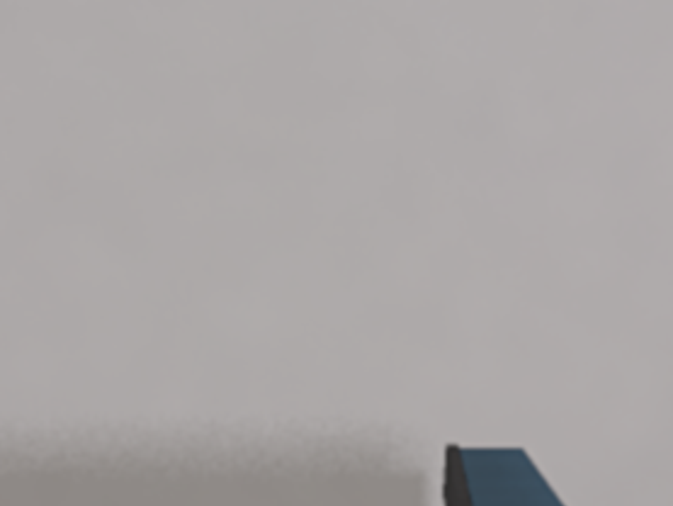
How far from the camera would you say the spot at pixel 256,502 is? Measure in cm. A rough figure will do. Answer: 14 centimetres
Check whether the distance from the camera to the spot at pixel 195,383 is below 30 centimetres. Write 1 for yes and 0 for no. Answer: 1
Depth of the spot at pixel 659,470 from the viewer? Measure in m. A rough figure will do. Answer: 0.14 metres
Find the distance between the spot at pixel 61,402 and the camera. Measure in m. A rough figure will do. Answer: 0.13 metres
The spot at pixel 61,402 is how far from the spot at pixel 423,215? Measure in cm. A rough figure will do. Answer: 5 centimetres
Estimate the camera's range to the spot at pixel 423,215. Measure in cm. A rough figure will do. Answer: 13 centimetres
